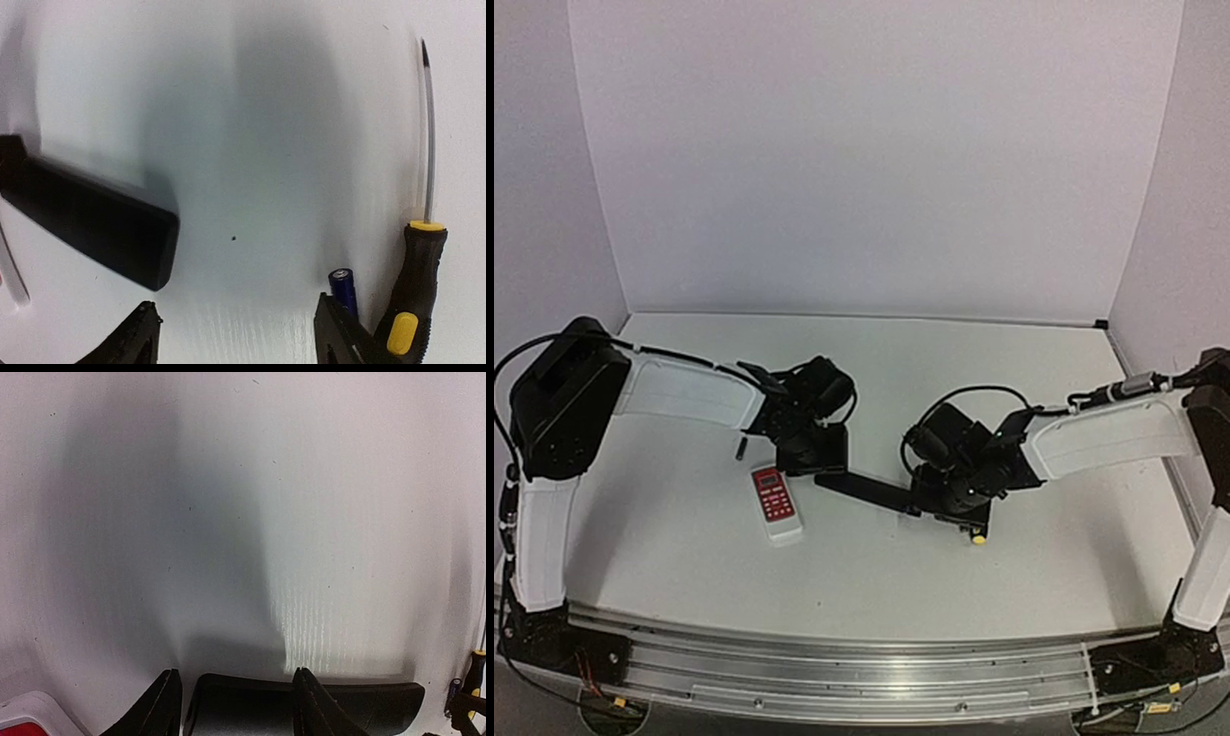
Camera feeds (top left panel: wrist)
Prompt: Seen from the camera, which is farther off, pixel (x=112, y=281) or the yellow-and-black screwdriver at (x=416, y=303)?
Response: pixel (x=112, y=281)

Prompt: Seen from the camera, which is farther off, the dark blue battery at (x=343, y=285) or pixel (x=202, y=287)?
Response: pixel (x=202, y=287)

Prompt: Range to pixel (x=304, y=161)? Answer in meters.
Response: 0.100 m

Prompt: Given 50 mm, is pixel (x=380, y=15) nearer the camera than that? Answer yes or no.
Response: no

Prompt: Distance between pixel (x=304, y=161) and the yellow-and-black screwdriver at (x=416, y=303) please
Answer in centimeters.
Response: 7.3 cm

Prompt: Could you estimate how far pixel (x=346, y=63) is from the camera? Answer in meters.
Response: 0.093 m

